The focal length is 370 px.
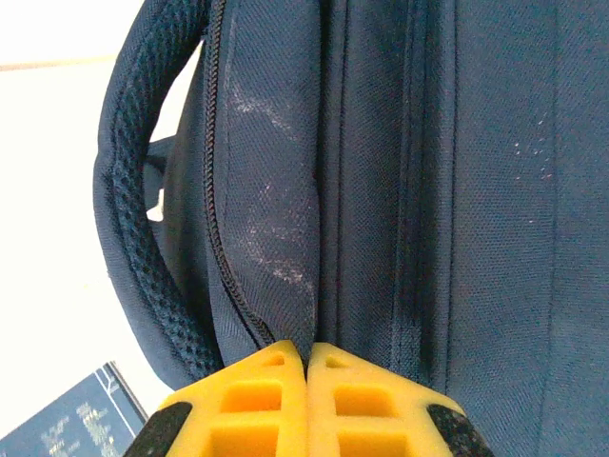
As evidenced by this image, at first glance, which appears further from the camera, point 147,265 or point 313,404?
point 147,265

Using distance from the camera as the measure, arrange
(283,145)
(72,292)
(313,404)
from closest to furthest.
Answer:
1. (313,404)
2. (283,145)
3. (72,292)

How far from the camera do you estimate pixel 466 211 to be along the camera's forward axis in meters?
0.098

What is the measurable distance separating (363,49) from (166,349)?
95 millimetres

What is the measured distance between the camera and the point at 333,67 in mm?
95

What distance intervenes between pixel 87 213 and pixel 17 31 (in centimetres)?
14.3

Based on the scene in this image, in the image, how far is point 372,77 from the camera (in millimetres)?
98

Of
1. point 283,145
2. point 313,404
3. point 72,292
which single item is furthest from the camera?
point 72,292

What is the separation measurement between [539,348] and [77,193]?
0.276 metres

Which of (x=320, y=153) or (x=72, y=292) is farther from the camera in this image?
(x=72, y=292)

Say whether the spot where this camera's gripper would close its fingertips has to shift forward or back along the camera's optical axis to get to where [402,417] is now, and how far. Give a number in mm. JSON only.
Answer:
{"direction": "back", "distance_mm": 34}

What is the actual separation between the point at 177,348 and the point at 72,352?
7.78 inches

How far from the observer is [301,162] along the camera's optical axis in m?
0.090

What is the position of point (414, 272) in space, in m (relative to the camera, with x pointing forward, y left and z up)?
(0.102, -0.031, -0.013)

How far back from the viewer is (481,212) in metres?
0.098

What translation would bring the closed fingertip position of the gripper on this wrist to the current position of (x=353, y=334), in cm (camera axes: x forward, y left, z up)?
(0.3, -1.2, 0.6)

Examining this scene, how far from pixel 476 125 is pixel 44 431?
0.996 ft

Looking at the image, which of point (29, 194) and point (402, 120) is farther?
point (29, 194)

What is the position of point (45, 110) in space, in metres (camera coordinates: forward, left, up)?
(0.264, 0.184, 0.083)

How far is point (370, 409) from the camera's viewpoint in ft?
0.230

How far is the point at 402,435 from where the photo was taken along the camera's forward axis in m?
0.057

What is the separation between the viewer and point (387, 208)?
0.101 meters

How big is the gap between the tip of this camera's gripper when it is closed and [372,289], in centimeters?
2.5

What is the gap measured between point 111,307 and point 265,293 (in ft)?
0.663

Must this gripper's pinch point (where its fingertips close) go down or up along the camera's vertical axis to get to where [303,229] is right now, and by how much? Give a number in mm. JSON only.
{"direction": "up", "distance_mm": 33}

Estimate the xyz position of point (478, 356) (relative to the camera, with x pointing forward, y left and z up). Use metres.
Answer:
(0.099, -0.047, -0.035)

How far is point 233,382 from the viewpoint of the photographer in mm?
71
